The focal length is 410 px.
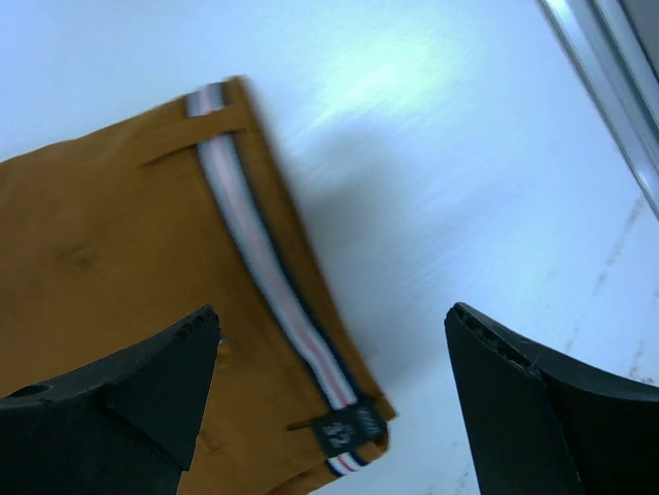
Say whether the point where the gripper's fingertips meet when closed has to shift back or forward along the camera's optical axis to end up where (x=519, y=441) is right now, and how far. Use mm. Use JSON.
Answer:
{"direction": "back", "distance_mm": 59}

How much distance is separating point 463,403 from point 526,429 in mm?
43

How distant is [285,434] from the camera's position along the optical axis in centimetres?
20.5

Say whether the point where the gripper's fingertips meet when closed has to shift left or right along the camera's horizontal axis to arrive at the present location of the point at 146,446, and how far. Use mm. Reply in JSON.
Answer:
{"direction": "left", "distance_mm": 40}

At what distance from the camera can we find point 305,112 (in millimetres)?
202

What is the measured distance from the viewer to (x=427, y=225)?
0.703ft

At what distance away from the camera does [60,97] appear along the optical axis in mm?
204

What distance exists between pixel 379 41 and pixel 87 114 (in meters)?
0.152

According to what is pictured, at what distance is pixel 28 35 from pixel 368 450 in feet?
0.881

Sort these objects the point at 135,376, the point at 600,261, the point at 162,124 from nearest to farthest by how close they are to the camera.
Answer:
the point at 135,376 → the point at 162,124 → the point at 600,261

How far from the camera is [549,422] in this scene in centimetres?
7.7

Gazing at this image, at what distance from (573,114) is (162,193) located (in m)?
0.200

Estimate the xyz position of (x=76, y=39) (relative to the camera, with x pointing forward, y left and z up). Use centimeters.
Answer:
(19.7, 12.7, 10.3)

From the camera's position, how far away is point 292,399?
19.9 centimetres

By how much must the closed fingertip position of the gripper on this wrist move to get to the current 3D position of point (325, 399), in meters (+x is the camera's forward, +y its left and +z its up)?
(0.048, 0.002, -0.049)

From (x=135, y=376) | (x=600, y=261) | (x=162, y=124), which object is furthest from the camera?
(x=600, y=261)

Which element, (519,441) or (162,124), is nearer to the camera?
(519,441)

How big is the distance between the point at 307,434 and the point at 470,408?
0.353 ft

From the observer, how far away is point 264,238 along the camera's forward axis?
0.177 m

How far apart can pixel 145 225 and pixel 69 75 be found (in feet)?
0.302

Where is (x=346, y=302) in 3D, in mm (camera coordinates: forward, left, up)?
(227, -7, -29)

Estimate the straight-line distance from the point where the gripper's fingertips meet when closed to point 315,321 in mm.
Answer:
38

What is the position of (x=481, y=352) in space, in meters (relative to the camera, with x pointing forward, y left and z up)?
(0.111, -0.040, -0.028)

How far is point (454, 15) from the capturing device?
0.620ft

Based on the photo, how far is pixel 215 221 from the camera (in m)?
0.178

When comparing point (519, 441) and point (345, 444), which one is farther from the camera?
point (345, 444)
